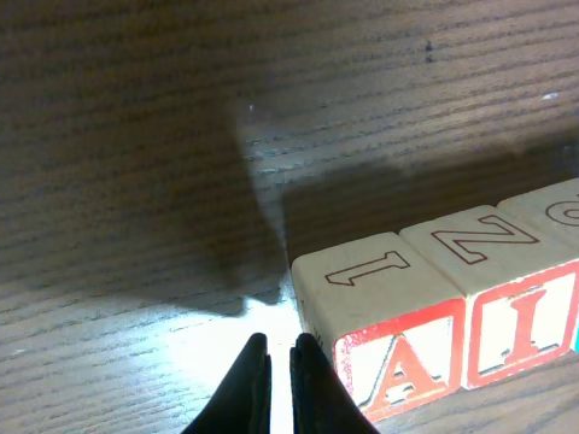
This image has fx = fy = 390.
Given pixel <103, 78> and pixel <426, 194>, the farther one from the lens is pixel <426, 194>.
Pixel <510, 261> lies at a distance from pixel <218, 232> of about 66 millimetres.
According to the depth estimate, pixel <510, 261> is 87 millimetres from the camera.
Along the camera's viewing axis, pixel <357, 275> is 90 millimetres out.
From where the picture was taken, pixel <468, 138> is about 99 millimetres away.
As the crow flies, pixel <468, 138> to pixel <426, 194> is 17 millimetres.
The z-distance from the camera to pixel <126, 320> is 94 millimetres.
